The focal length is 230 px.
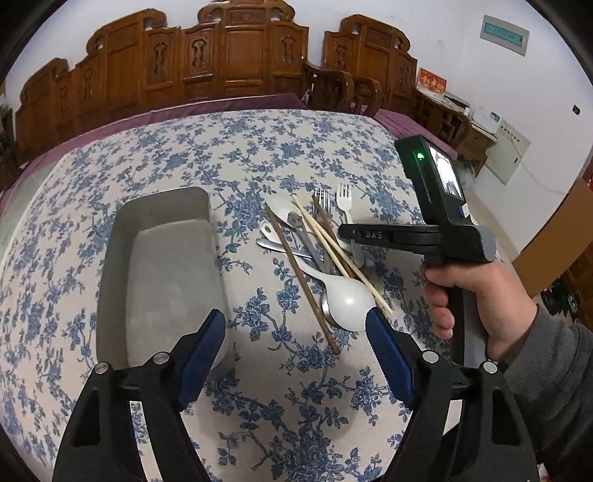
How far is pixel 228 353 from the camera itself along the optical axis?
0.191m

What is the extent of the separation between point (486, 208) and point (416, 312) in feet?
5.619

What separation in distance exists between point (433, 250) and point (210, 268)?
22.3 centimetres

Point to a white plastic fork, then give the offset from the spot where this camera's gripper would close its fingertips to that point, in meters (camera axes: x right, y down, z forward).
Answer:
(345, 197), offset (0.080, -0.123, 0.223)

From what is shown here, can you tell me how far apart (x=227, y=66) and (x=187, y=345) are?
132.4 centimetres

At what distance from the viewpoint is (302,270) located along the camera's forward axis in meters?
0.257

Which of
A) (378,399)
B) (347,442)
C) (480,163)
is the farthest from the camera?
(480,163)

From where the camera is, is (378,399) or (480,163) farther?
(480,163)

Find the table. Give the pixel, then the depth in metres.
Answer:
(259, 148), 0.418 metres

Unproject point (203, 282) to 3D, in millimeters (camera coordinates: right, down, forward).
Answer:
(-101, 33, 232)

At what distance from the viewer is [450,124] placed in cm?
96.2

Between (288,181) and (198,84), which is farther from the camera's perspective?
(198,84)

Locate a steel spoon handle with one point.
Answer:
(304, 237)

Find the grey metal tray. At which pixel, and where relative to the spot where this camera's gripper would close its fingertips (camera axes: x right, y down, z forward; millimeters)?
[163, 260], offset (-157, -25, 108)

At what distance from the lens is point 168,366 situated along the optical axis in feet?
0.211

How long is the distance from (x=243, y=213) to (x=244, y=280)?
10.6 cm

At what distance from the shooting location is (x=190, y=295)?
22.0 centimetres

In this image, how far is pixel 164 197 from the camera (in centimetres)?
24.1

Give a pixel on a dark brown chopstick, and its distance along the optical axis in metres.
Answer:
(302, 282), 0.248 metres

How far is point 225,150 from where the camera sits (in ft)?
1.324

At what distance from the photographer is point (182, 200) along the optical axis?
25.3 cm

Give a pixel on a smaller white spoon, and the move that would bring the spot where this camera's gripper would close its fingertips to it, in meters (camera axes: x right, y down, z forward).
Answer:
[282, 211], offset (-0.018, -0.089, 0.173)

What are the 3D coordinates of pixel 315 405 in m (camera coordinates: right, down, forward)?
(0.018, 0.139, 0.172)
